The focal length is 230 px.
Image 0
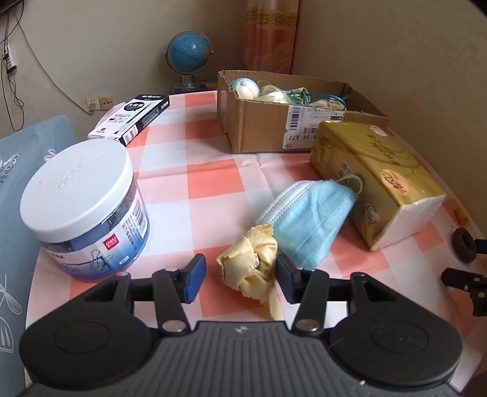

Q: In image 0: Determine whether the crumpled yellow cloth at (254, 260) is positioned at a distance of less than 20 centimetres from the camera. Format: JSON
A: {"answer": true}
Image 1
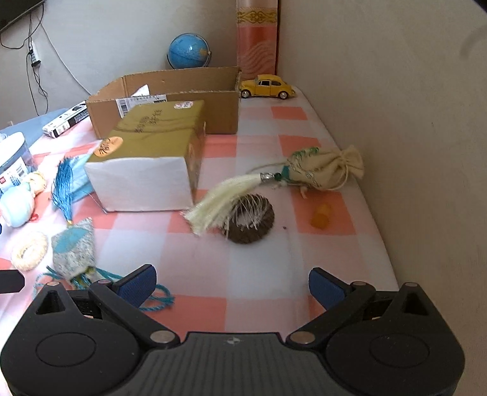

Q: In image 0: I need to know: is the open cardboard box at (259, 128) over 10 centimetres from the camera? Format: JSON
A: {"answer": true}
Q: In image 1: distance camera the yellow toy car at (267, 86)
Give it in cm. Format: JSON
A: {"answer_cm": 42.3}
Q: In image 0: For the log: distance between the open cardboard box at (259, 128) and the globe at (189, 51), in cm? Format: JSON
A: {"answer_cm": 83.0}
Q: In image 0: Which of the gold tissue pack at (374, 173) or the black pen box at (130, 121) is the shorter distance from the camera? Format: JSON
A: {"answer": "gold tissue pack"}
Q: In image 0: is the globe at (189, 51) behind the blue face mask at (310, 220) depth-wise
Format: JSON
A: {"answer": true}
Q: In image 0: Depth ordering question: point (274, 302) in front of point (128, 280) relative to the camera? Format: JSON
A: {"answer": false}
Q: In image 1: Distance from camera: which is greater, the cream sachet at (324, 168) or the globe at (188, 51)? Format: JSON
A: {"answer": "globe"}
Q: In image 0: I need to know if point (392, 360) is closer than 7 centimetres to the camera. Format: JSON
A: {"answer": true}
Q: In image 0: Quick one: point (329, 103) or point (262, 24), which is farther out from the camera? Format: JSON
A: {"answer": "point (262, 24)"}
